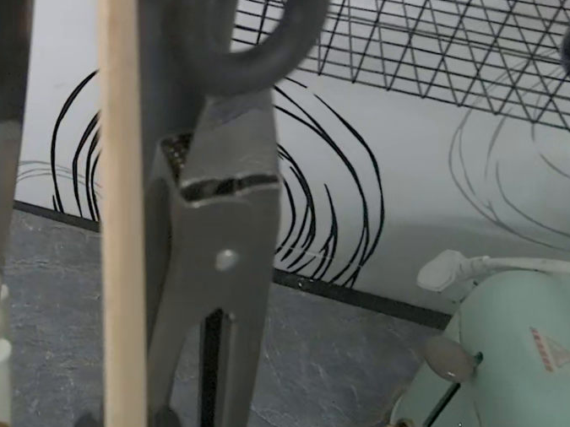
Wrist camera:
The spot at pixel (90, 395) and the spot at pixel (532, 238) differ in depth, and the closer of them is the spot at pixel (90, 395).
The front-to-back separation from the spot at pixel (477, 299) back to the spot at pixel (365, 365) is 0.14 metres.
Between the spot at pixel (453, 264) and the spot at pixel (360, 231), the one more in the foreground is the spot at pixel (453, 264).
